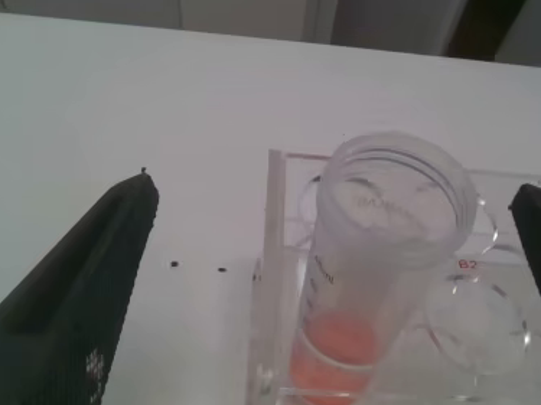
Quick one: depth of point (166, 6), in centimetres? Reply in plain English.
Roughly 108 cm.
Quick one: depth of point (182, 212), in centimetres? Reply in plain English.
Roughly 22 cm.
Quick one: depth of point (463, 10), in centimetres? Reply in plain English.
Roughly 88 cm.
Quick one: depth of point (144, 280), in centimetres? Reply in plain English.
Roughly 20 cm.
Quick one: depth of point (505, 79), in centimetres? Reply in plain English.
Roughly 30 cm.
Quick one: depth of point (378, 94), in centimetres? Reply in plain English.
Roughly 28 cm.
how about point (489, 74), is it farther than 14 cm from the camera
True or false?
true
